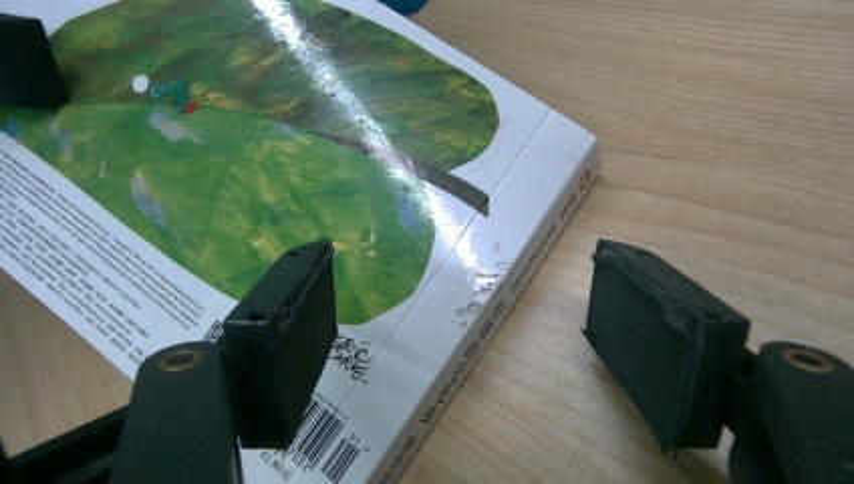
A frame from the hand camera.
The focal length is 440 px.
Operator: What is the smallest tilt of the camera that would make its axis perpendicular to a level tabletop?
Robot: 39 degrees
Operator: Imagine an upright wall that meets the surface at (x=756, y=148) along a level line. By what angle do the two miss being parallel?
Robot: 90 degrees
